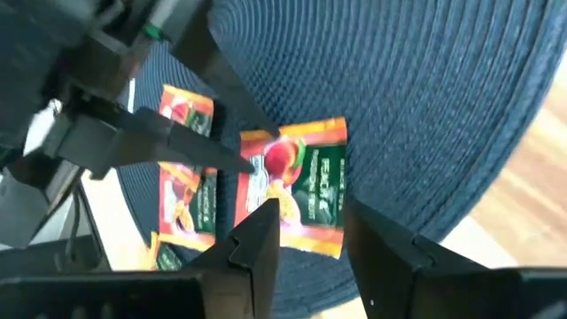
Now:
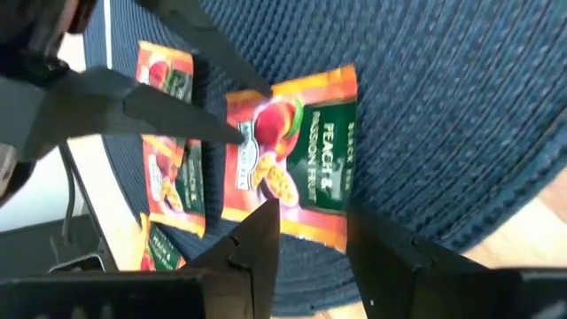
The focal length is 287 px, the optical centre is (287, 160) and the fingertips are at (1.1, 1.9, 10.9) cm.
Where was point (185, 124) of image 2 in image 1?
[209, 156]
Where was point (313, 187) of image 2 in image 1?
[312, 208]
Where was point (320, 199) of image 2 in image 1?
[318, 217]
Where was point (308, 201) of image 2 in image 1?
[308, 219]
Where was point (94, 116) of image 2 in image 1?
[149, 148]
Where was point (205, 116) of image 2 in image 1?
[225, 150]
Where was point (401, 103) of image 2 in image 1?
[378, 145]
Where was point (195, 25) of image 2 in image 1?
[228, 84]
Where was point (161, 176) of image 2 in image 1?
[176, 200]
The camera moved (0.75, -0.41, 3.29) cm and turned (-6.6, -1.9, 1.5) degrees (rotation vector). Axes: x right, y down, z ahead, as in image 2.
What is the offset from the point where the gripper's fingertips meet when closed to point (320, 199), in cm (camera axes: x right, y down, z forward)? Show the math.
In image 1: (318, 217)
Lens distortion: small
Without the rotation = (318, 217) rotated by (6.6, 1.9, -1.5) degrees = (328, 182)
Shift in y = 182 - 199 = -17 px
Pixels from centre = 182 - 160 = 22 px
Depth = (focal length × move down - pixels from centre × move ahead) / shift = (287 × (-0.41) - 22 × 3.29) / (-17) = (-117.67 - 72.38) / (-17) = -190.05 / (-17) = 11.2 cm
Right of the camera = (x - centre x) × depth / focal length = (320 - 287) × 11.2 / 287 = 1.3 cm
Down from the camera = (y - centre y) × depth / focal length = (199 - 160) × 11.2 / 287 = 1.5 cm
From the fingertips = (right, down, depth) - fingertips = (1.3, 1.5, 11.2) - (1.1, 1.9, 10.9) = (0.2, -0.4, 0.3) cm
Between the fingers? yes
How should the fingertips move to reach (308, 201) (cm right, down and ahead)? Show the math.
In image 1: (308, 219)
Lens distortion: small
Without the rotation = (308, 219) rotated by (6.6, 1.9, -1.5) degrees = (318, 185)
Shift in y = 185 - 201 = -16 px
Pixels from centre = 185 - 160 = 25 px
Depth = (focal length × move down - pixels from centre × move ahead) / shift = (287 × (-0.41) - 25 × 3.29) / (-16) = (-117.67 - 82.25) / (-16) = -199.92 / (-16) = 12.5 cm
Right of the camera = (x - centre x) × depth / focal length = (308 - 287) × 12.5 / 287 = 0.9 cm
Down from the camera = (y - centre y) × depth / focal length = (201 - 160) × 12.5 / 287 = 1.8 cm
From the fingertips = (right, down, depth) - fingertips = (0.9, 1.8, 12.5) - (1.1, 1.9, 10.9) = (-0.2, -0.1, 1.6) cm
Between the fingers? no
